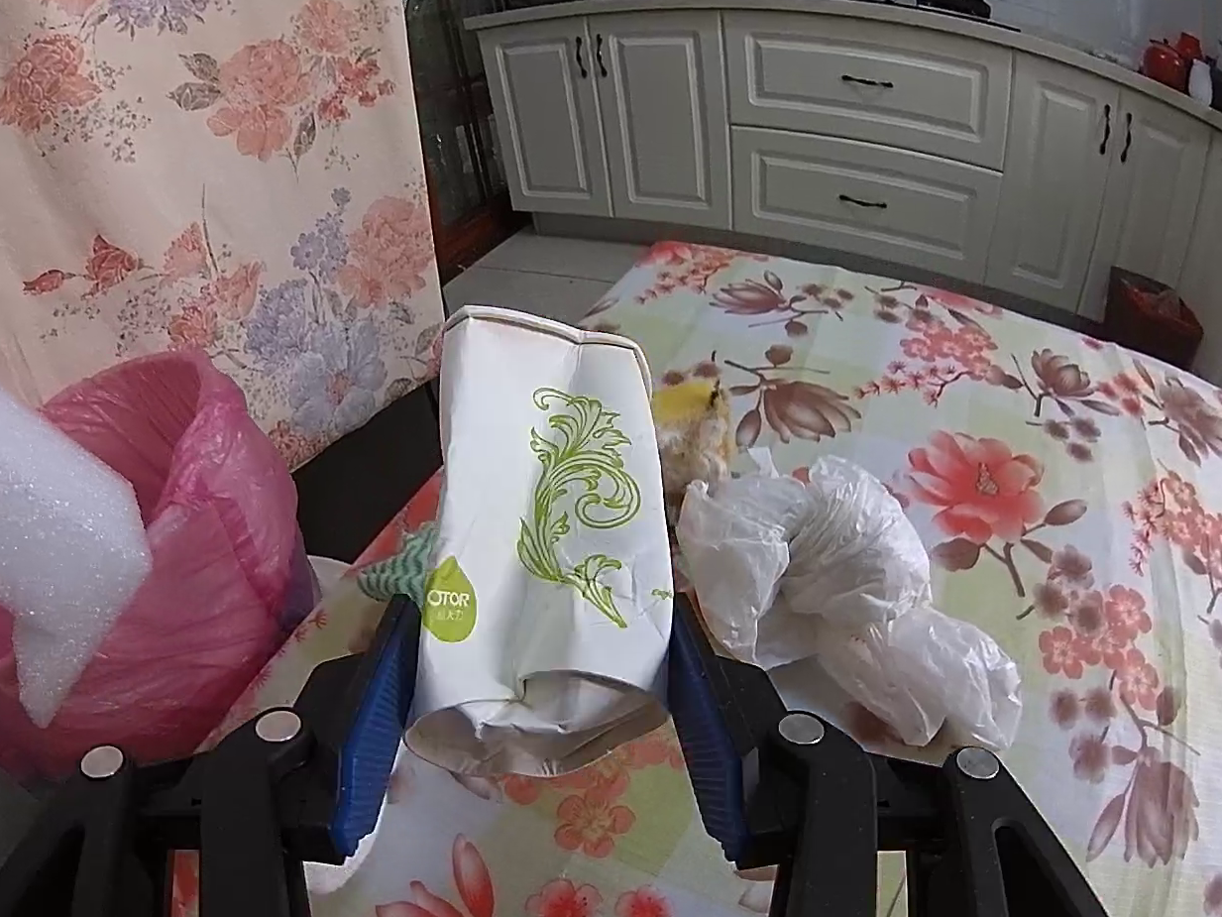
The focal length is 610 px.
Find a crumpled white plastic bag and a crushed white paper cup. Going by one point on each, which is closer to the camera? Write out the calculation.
Crumpled white plastic bag: pixel (833, 571), depth ≈ 17.3 cm
Crushed white paper cup: pixel (545, 521), depth ≈ 11.3 cm
Comparison: 11.3 < 17.3
Answer: crushed white paper cup
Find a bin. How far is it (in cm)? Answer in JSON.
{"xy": [218, 482], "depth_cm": 22.4}
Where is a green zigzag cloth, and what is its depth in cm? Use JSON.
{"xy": [396, 571], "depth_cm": 22.8}
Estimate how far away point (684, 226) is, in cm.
167.0
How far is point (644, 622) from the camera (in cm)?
10.3
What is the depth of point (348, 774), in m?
0.071
